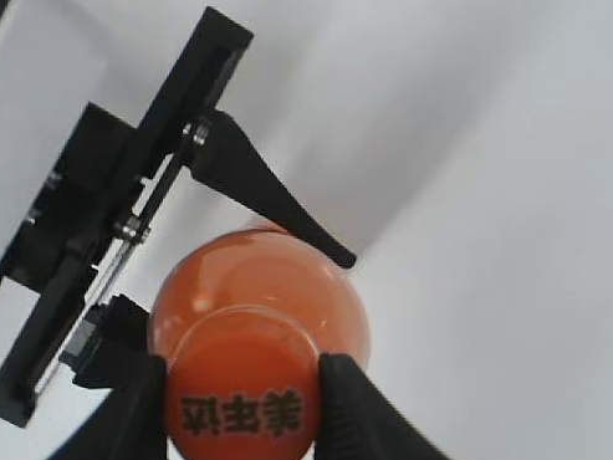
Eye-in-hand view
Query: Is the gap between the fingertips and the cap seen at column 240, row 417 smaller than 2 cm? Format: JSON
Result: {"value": true}
